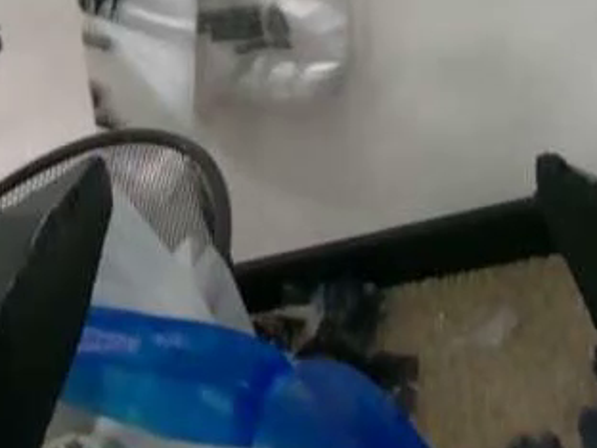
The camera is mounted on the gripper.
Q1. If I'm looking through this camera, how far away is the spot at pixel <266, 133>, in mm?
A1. 663

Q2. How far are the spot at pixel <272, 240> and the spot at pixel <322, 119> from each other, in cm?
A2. 15.2

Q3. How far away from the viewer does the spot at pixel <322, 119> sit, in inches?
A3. 25.8

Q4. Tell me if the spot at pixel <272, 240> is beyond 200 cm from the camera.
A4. No

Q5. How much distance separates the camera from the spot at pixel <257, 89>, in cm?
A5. 61.5

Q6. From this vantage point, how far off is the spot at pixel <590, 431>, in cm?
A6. 64.3

